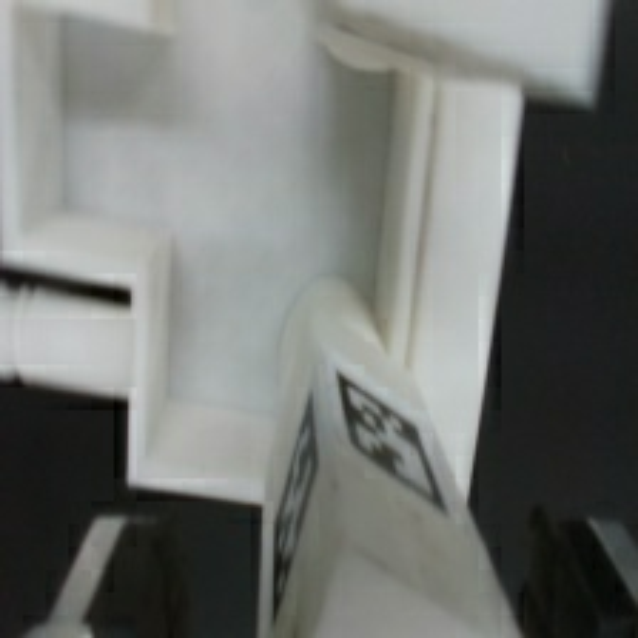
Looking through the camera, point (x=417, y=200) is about 4.7 inches away.
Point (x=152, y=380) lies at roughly 5.1 inches from the camera.
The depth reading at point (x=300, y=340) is 4.9 inches.
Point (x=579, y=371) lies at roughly 6.4 inches from the camera.
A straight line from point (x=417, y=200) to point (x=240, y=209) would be 2.2 inches long.
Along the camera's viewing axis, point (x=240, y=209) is 5.6 inches out.
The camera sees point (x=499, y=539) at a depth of 6.7 inches.
